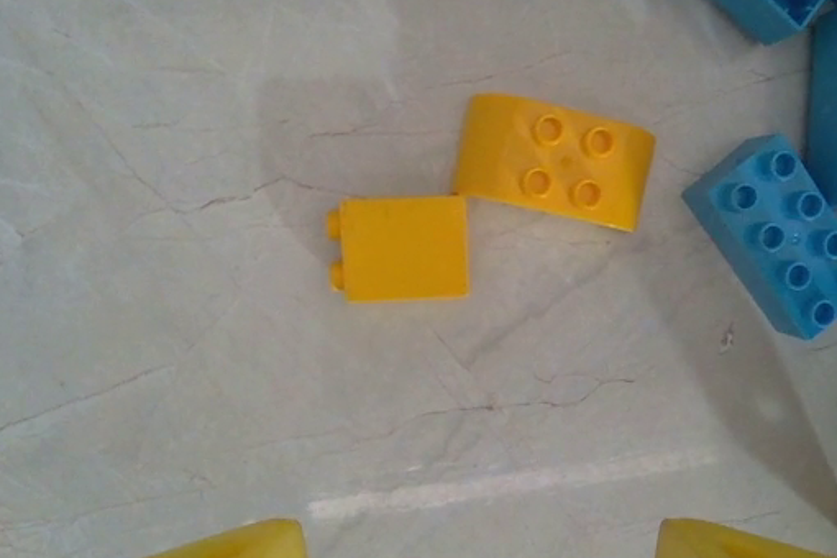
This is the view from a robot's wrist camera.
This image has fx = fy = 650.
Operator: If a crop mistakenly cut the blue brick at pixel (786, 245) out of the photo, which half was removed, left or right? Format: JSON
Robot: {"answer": "right"}
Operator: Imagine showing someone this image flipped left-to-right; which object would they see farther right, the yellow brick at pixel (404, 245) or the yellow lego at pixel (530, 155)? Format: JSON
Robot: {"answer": "the yellow brick"}
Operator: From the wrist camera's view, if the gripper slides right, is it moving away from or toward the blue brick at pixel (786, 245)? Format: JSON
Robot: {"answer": "toward"}
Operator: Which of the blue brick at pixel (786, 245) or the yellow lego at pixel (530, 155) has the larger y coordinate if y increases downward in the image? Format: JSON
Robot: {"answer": "the blue brick"}
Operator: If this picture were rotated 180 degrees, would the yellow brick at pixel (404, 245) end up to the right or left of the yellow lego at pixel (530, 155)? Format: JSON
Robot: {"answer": "right"}
